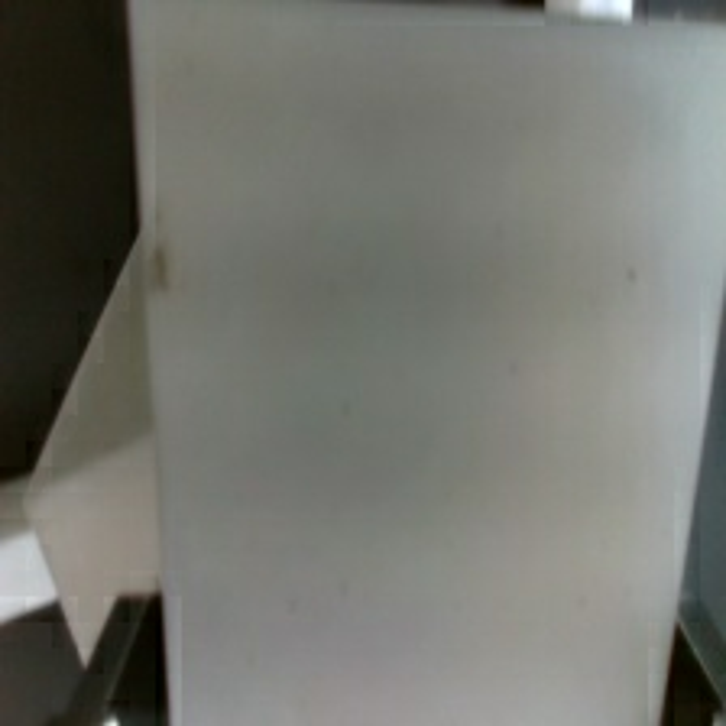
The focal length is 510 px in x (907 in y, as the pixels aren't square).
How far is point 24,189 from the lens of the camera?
0.666ft

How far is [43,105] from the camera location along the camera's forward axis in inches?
7.77

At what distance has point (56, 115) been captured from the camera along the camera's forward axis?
199mm

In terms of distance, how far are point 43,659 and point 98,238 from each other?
4.97 inches

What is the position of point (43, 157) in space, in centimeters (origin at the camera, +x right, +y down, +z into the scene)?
(-12.7, -4.4, 20.2)

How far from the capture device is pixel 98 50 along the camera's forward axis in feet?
0.642

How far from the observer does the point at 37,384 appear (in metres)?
0.222

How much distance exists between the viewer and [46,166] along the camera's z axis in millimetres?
203

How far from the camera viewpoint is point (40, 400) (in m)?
0.224

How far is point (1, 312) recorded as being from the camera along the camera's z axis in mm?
213

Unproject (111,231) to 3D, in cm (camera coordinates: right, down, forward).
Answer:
(-10.6, -2.9, 21.2)

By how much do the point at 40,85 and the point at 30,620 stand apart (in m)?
0.141

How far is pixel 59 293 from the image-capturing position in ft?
0.705

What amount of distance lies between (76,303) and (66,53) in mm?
57

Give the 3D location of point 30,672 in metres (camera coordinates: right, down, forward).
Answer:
(-0.165, 0.087, 0.250)
